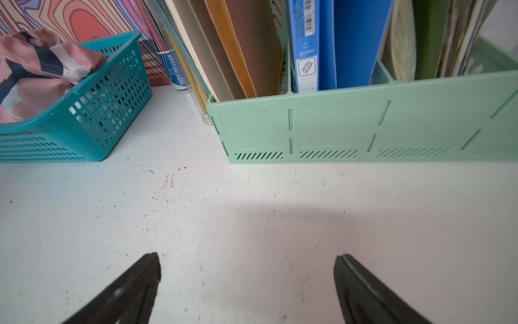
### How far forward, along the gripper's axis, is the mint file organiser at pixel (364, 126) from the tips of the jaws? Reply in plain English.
Depth-wise, along the approach, the mint file organiser at pixel (364, 126) lies in front of the fingers by 108 millimeters.

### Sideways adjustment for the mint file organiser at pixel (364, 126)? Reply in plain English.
The arm's lateral step to align the jaws with the mint file organiser at pixel (364, 126) is 106 millimeters right.

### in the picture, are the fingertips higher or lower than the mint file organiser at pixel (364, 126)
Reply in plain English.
In the picture, the fingertips appear lower than the mint file organiser at pixel (364, 126).

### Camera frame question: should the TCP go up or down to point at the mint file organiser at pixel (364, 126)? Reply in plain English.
To aim directly at the mint file organiser at pixel (364, 126), the end effector must shift, in its own camera frame, up.

